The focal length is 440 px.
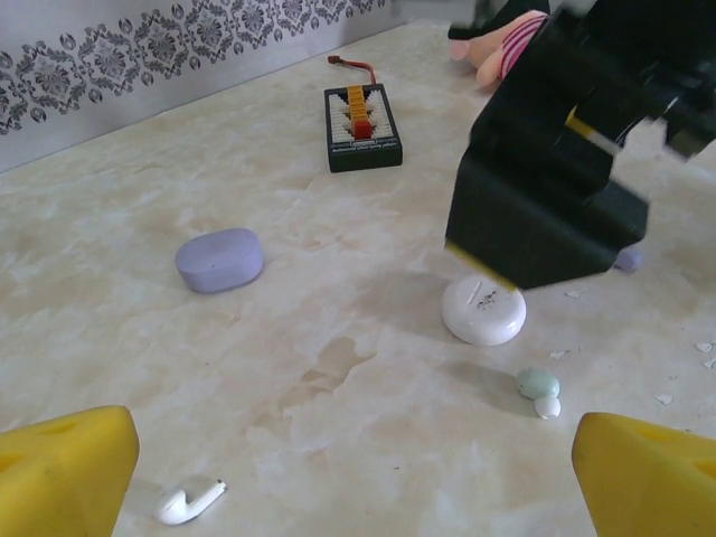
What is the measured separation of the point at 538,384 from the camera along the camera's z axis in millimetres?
227

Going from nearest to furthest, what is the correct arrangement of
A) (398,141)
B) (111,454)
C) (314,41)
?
(111,454) → (398,141) → (314,41)

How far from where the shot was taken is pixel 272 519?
20.5 centimetres

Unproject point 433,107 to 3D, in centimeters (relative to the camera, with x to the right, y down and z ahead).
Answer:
(9.1, -17.9, 47.9)

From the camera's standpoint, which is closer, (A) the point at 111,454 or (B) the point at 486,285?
(A) the point at 111,454

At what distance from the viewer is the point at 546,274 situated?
0.154 m

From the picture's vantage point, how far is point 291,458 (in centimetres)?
22.4

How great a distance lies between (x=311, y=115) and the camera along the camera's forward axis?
491 millimetres

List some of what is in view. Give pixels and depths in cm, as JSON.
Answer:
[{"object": "black battery holder", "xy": [361, 129], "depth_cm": 41.2}, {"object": "lavender charging case", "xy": [218, 260], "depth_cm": 29.8}, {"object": "tiny lavender earbud", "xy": [630, 260], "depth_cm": 28.6}]

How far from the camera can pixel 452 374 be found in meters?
0.250

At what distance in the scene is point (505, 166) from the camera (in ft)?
0.468

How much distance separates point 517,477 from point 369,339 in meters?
0.109

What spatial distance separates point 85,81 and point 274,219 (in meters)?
0.295

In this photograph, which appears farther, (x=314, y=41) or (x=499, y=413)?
(x=314, y=41)

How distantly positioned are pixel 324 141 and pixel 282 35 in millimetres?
232

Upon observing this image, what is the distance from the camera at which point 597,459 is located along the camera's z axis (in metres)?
0.086

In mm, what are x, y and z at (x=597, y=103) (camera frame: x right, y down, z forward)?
(74, -50, 130)

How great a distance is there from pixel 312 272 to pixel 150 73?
14.18 inches
